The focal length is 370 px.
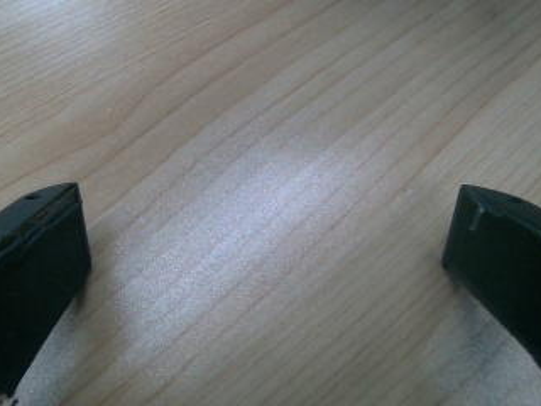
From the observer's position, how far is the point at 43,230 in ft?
0.215

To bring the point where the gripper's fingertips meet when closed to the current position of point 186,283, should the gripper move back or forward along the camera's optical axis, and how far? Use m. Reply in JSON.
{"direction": "back", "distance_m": 0.018}

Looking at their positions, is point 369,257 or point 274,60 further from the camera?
point 274,60

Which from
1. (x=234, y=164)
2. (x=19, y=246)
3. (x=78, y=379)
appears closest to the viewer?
(x=19, y=246)

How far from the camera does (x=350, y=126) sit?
0.387ft

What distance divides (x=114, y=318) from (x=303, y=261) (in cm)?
5.1

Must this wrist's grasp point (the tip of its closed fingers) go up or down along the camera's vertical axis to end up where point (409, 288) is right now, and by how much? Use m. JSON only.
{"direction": "down", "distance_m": 0.020}

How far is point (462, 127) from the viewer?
12.1cm

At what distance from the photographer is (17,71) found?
0.377 ft

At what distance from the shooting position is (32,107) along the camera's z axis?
0.110 meters

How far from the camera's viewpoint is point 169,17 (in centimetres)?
12.9

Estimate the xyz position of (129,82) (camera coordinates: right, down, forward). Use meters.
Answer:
(-0.046, -0.040, 0.117)

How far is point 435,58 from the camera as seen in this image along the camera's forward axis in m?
0.132

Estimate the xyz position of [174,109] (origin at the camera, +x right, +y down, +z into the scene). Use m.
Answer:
(-0.030, -0.030, 0.115)

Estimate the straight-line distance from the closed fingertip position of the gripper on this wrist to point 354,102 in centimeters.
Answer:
4.4

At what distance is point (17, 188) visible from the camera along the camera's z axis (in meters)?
0.100

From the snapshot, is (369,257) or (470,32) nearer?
(369,257)

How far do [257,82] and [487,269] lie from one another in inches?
3.34

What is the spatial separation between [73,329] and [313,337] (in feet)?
0.196

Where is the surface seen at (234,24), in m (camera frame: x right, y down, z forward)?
(-0.013, -0.064, 0.131)

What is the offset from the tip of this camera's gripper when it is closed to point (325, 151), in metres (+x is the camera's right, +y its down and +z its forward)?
(0.015, -0.018, 0.001)

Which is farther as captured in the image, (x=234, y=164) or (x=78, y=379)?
(x=234, y=164)

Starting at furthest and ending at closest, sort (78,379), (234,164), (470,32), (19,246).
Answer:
(470,32), (234,164), (78,379), (19,246)

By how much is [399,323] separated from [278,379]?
0.111ft

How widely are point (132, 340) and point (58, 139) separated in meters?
0.064

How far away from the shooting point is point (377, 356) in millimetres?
92

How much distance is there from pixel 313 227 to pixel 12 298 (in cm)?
7.2
